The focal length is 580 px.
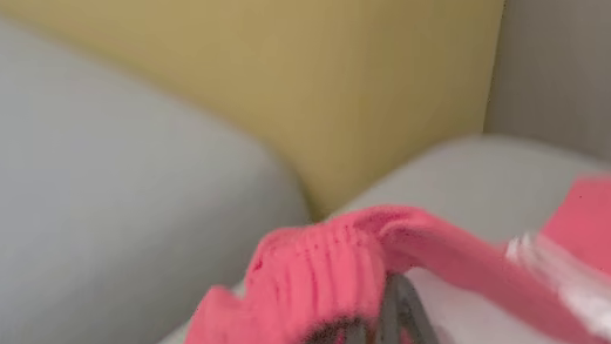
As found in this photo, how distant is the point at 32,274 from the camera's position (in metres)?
0.535

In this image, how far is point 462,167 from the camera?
0.635m

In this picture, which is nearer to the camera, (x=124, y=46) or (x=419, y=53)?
(x=419, y=53)

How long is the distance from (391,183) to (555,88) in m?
0.323

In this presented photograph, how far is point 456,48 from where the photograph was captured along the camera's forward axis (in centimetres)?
69.9

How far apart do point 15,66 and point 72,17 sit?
0.126 m

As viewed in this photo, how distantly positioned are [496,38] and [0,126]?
65.1 centimetres

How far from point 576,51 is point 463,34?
6.74 inches

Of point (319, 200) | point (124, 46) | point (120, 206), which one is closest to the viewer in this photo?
point (120, 206)

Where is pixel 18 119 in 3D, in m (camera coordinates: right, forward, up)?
(-0.372, 0.798, 0.066)

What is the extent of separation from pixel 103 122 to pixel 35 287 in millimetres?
308

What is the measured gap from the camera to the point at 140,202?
2.054 ft

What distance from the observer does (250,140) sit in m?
0.760

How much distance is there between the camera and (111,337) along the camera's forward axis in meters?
0.523

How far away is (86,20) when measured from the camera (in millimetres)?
992

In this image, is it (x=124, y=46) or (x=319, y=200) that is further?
(x=124, y=46)

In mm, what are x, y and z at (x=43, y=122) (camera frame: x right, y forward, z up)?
(-334, 785, 60)

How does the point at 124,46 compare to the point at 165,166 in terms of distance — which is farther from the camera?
the point at 124,46

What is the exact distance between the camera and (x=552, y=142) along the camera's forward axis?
0.814 metres

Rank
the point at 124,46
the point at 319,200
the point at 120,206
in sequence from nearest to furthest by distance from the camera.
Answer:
the point at 120,206
the point at 319,200
the point at 124,46

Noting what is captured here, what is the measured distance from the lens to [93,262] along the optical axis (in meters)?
0.552

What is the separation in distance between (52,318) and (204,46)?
40.2 centimetres

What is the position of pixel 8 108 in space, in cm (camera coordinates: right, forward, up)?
(-39.5, 82.5, 8.2)
